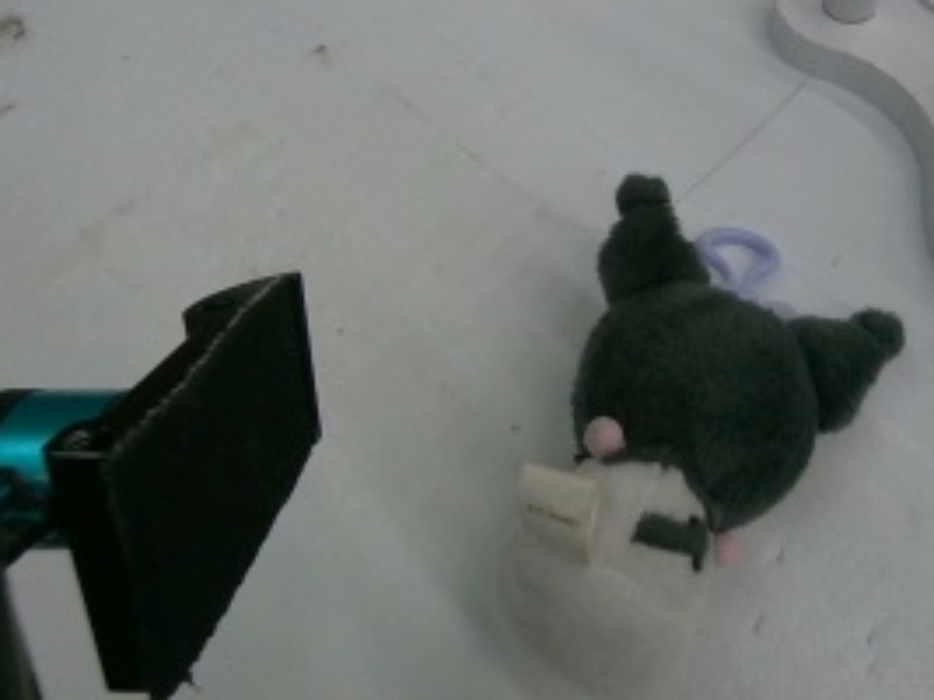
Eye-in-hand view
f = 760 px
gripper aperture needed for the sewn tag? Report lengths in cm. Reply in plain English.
My estimate is 1.6 cm.
